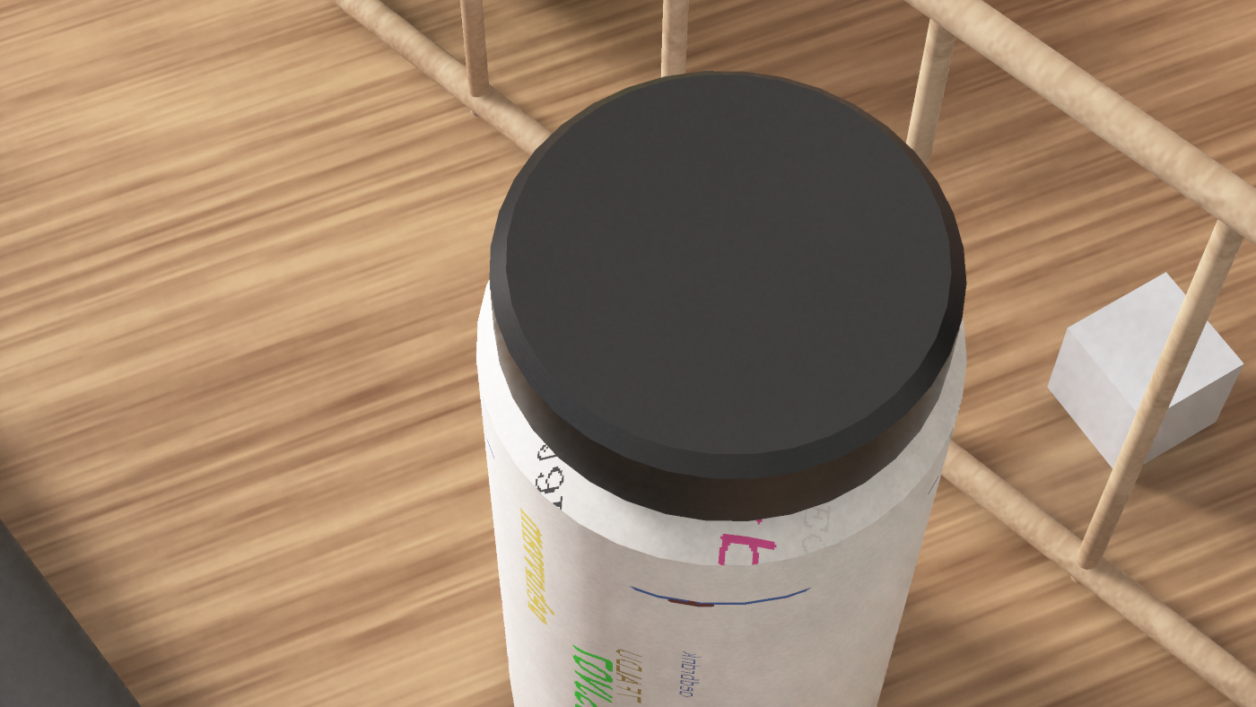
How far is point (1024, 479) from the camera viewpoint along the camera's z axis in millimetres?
403

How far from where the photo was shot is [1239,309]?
0.419 m

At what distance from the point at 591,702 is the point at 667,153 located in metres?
0.087

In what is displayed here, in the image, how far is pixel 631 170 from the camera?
0.275 meters

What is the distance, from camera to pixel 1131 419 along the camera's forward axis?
388 mm

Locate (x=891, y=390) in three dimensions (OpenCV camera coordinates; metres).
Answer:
(0.029, 0.004, 0.261)

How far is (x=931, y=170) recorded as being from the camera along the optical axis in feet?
1.422

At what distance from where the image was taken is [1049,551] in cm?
39.0

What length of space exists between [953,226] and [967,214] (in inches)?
6.23

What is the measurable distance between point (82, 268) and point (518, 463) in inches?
6.69

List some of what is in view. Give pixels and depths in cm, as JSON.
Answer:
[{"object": "cube", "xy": [1125, 364], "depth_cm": 39.0}]

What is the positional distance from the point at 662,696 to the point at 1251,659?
0.124 meters

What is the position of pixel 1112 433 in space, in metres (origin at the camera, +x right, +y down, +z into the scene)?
(0.082, 0.014, 0.397)

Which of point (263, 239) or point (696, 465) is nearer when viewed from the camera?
point (696, 465)

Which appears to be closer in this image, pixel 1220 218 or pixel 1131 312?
pixel 1220 218

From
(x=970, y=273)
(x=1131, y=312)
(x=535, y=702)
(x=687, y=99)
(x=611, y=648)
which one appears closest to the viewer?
(x=687, y=99)

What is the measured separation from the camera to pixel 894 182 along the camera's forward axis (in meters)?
0.274

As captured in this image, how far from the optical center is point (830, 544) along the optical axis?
273 millimetres
